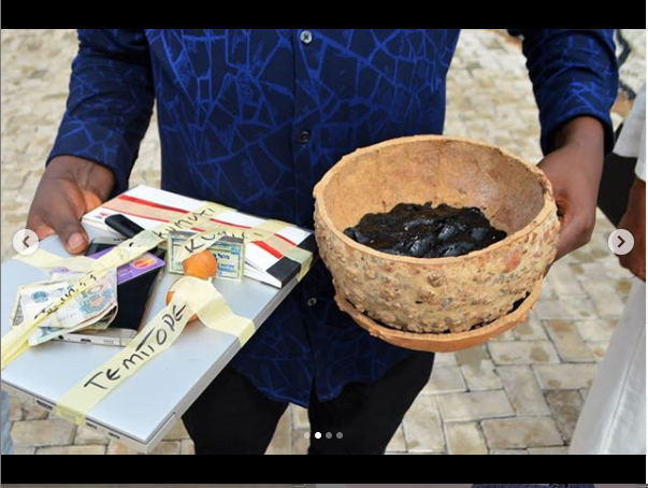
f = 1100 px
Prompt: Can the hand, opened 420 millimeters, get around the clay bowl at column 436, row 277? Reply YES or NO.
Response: YES

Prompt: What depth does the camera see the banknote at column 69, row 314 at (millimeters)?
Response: approximately 961 millimeters

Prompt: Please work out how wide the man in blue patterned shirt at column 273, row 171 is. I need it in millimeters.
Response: approximately 451 millimeters

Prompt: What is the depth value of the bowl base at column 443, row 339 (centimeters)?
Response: approximately 99.3 centimeters

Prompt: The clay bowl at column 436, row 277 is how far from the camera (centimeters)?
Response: approximately 94.7 centimeters

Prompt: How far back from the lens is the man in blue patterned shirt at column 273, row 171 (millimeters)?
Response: approximately 1156 millimeters

